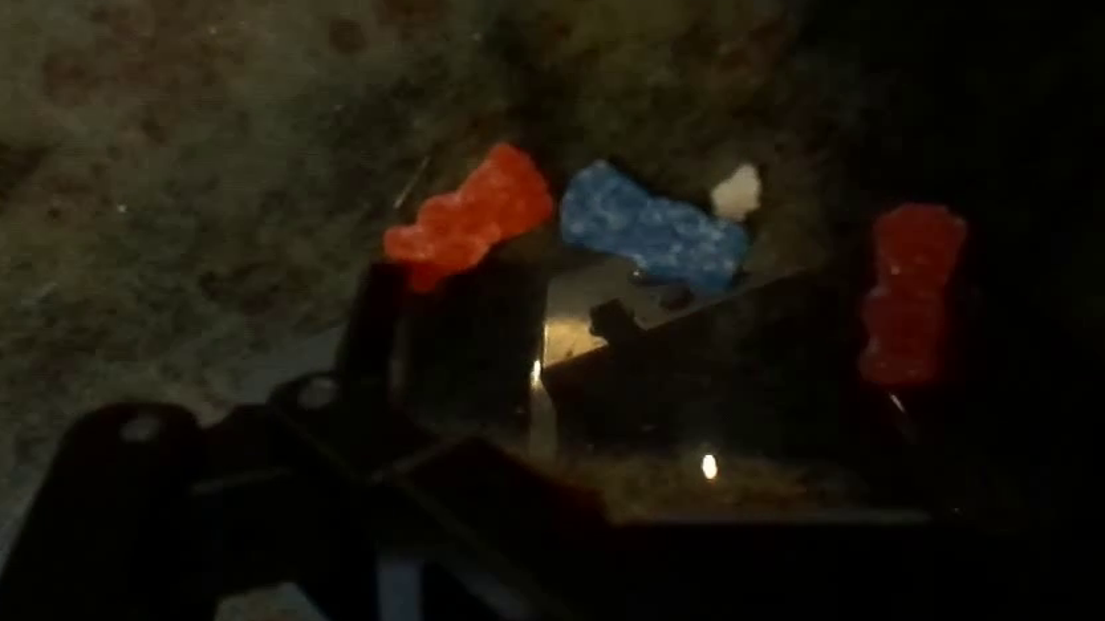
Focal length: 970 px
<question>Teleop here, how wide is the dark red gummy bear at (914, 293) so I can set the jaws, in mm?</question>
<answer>13 millimetres</answer>
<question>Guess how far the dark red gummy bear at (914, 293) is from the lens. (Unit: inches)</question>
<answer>6.0 inches</answer>
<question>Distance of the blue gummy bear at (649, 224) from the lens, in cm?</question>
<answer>15.6 centimetres</answer>
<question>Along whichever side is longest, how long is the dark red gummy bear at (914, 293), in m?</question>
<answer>0.032 metres</answer>
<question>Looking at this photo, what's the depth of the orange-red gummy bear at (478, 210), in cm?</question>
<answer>15.4 centimetres</answer>
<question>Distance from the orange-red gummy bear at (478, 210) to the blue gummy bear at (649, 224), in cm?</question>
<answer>2.8 centimetres</answer>
